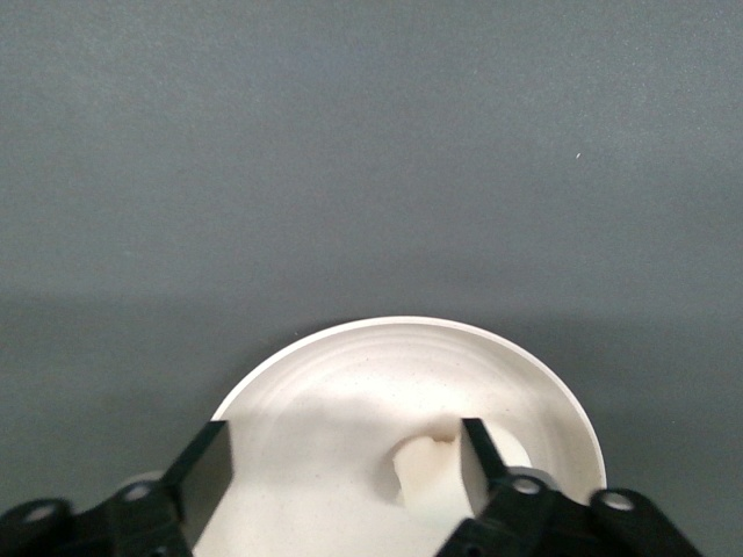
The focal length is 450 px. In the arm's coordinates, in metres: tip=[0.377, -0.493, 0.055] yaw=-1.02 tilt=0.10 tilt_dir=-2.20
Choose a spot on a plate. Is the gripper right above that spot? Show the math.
Plate: pixel (347, 382)
Spot straight below the gripper: (349, 392)
Gap right in the image ≈ 0.000 m
Gap up in the image ≈ 0.005 m
Image right, in the arm's axes = (cos(yaw), sin(yaw)) = (cos(-1.02), sin(-1.02)) = (0.523, -0.852)
Image up, in the arm's axes = (-sin(yaw), cos(yaw)) = (0.852, 0.523)
Move = gap right × image right + gap up × image up = 0.000 × (0.523, -0.852) + 0.005 × (0.852, 0.523) = (0.004, 0.003) m
New position = tip + move = (0.377, -0.493) + (0.004, 0.003) = (0.381, -0.490) m
Length of the move = √(0.004² + 0.003²) = 0.005 m
Lined up (within 0.02 m)? 0.005 < 0.02, so yes
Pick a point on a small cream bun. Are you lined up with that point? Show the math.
Small cream bun: pixel (426, 476)
Spot straight below the gripper: (349, 392)
Gap right in the image ≈ 0.035 m
Gap up in the image ≈ -0.037 m
Image right, in the arm's axes = (cos(yaw), sin(yaw)) = (cos(-1.02), sin(-1.02)) = (0.523, -0.852)
Image up, in the arm's axes = (-sin(yaw), cos(yaw)) = (0.852, 0.523)
Move = gap right × image right + gap up × image up = 0.035 × (0.523, -0.852) + (-0.037) × (0.852, 0.523) = (-0.013, -0.049) m
New position = tip + move = (0.377, -0.493) + (-0.013, -0.049) = (0.364, -0.542) m
Length of the move = √((-0.013)² + (-0.049)²) = 0.051 m
Lined up (within 0.02 m)? 0.051 ≥ 0.02, so no
